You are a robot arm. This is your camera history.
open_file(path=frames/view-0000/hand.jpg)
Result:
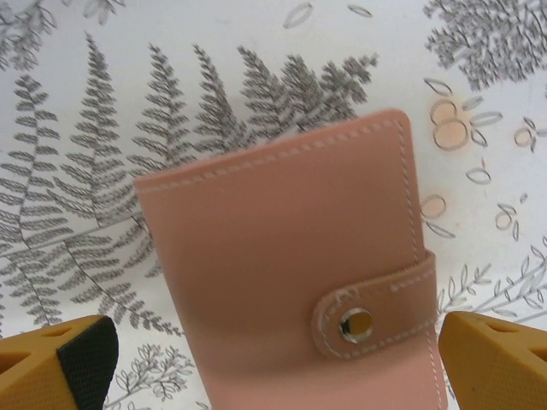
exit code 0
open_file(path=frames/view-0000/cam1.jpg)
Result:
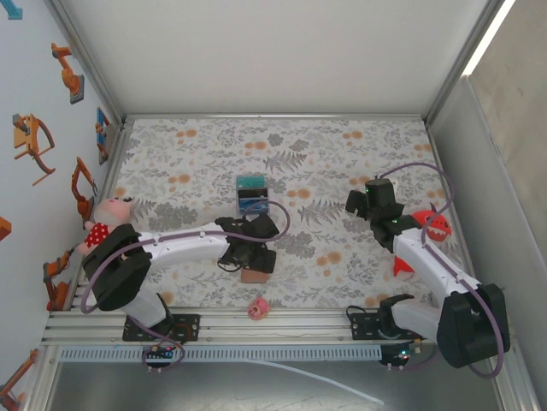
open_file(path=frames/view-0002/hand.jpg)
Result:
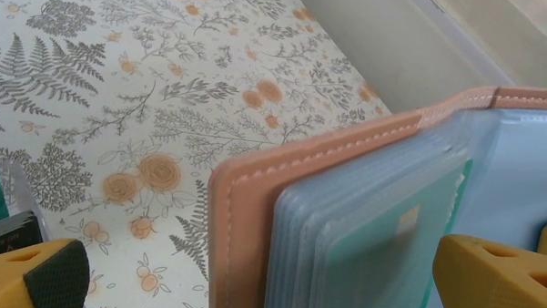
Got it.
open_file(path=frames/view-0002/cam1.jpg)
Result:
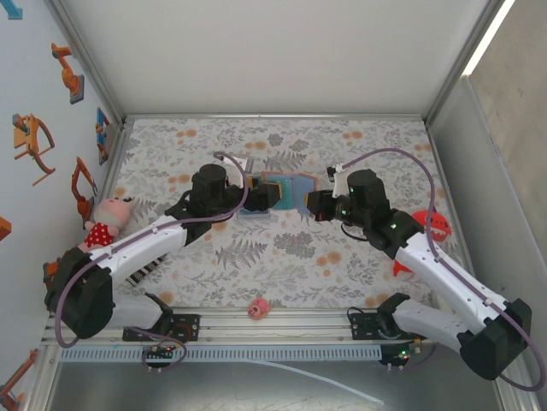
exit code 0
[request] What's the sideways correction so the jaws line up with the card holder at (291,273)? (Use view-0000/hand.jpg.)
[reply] right: 0.4 cm
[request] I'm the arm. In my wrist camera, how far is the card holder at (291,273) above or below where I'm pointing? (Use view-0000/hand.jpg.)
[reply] up: 1.6 cm
